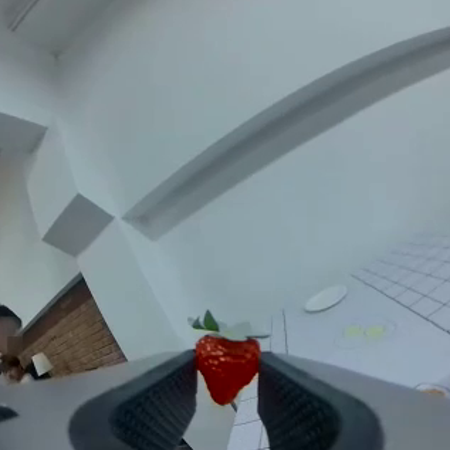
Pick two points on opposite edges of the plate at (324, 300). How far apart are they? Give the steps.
Real size ≈ 16.7 cm
Edge pixels: (303, 310), (347, 288)
Size in the image = sqrt((347 - 303)^2 + (310 - 288)^2) = 49 px
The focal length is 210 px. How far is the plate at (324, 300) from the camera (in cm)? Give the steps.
Distance = focal length * real size / size in the image = 210 * 16.7 / 49 = 71.6 cm
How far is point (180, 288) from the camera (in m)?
1.077
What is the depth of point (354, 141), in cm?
78.7
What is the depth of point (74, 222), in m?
0.890
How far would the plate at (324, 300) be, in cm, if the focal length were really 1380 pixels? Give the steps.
Distance = focal length * real size / size in the image = 1380 * 16.7 / 49 = 470.3 cm
